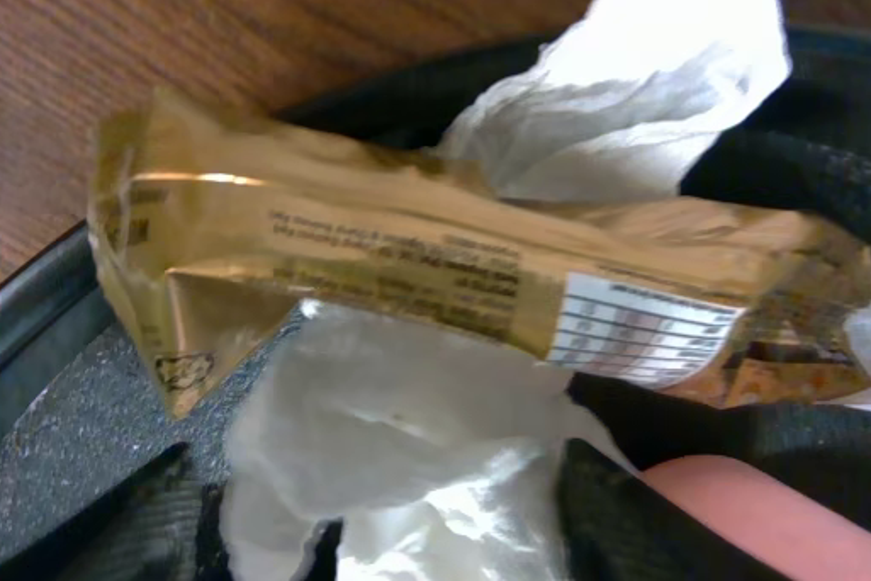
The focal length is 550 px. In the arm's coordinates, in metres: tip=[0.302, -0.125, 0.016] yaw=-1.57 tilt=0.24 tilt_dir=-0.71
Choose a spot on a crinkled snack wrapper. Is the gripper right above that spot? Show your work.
Crinkled snack wrapper: pixel (705, 299)
Going straight down, the gripper lands at: (377, 471)
Gap right in the image ≈ 0.035 m
Gap up in the image ≈ 0.039 m
Image right, in the arm's axes = (cos(yaw), sin(yaw)) = (cos(-1.57), sin(-1.57)) = (0.001, -1.000)
Image up, in the arm's axes = (-sin(yaw), cos(yaw)) = (1.000, 0.001)
Move = gap right × image right + gap up × image up = 0.035 × (0.001, -1.000) + 0.039 × (1.000, 0.001) = (0.039, -0.035) m
New position = tip + move = (0.302, -0.125) + (0.039, -0.035) = (0.341, -0.160) m
Distance to move = √(0.039² + (-0.035)²) = 0.052 m
Lined up (within 0.02 m)? 0.052 ≥ 0.02, so no
